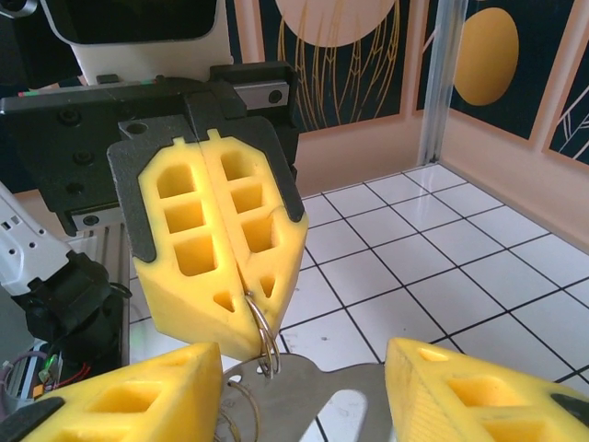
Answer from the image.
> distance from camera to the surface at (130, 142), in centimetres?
10.8
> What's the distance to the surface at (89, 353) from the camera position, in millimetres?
453
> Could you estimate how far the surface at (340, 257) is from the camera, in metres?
0.615
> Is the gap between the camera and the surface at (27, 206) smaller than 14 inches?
no
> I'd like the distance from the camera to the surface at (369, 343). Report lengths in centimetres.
47.3
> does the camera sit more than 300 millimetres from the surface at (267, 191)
no
